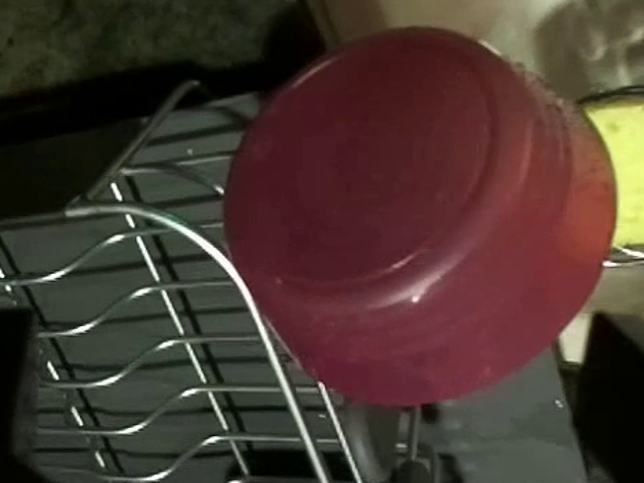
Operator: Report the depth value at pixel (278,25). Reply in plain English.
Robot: The scene depth at pixel (278,25) is 42.4 centimetres.
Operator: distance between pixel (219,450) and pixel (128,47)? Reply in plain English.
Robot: In the real scene, pixel (219,450) and pixel (128,47) are separated by 20.8 centimetres, point to point.
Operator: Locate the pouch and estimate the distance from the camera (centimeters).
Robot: I can't see the pouch here.
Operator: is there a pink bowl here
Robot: yes
